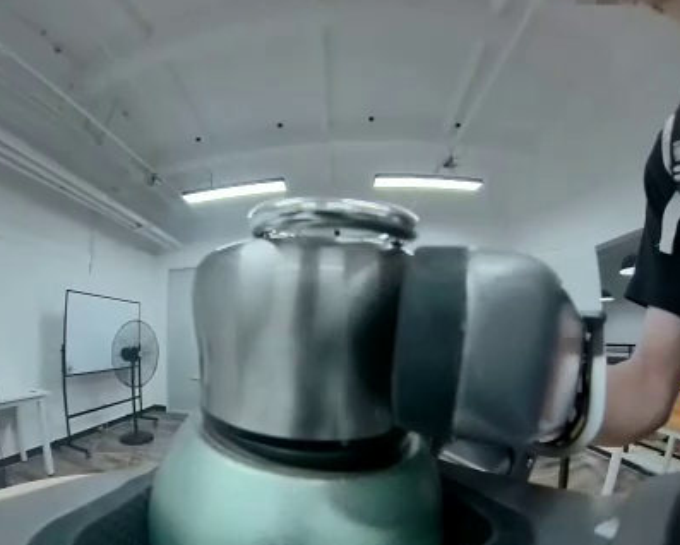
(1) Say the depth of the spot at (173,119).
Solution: 249.2 centimetres
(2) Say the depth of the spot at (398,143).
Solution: 307.2 centimetres
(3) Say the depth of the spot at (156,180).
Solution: 227.7 centimetres
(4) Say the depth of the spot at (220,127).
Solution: 280.0 centimetres
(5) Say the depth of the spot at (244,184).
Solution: 257.5 centimetres
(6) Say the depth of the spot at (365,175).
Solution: 385.8 centimetres
